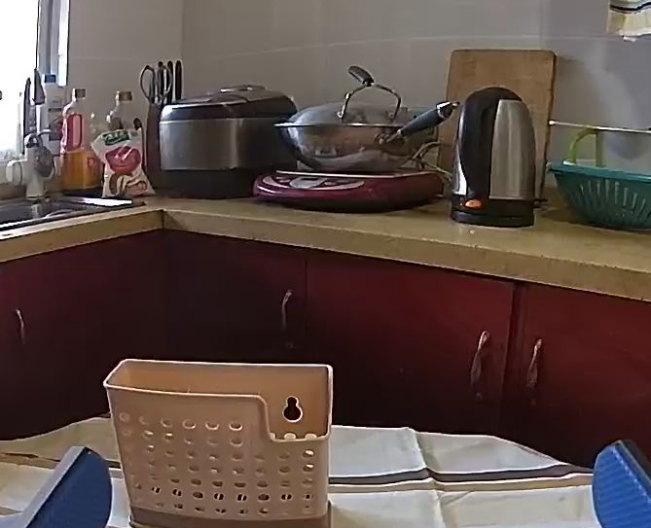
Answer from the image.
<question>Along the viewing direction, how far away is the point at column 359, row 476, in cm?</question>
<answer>59.8 centimetres</answer>
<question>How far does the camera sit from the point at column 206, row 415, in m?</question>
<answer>0.447 metres</answer>
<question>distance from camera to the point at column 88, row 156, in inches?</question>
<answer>54.4 inches</answer>
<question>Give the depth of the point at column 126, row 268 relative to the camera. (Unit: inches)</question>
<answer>43.5 inches</answer>
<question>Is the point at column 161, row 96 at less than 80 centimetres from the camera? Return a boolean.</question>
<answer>false</answer>
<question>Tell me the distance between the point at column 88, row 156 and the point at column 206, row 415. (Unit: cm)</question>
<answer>112.6 centimetres</answer>
